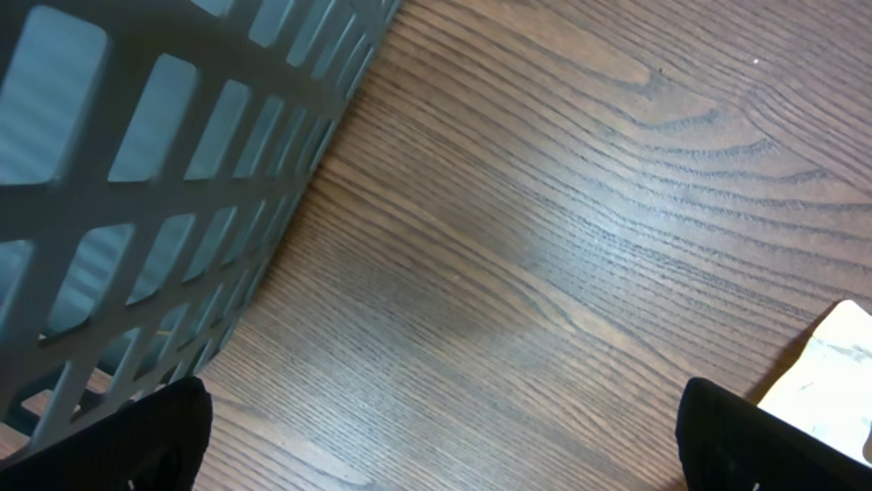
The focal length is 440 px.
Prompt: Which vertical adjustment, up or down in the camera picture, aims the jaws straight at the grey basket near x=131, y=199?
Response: Up

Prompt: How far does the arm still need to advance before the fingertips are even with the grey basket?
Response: 0.6 inches

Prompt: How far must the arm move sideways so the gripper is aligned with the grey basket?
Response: Left: 2.5 inches

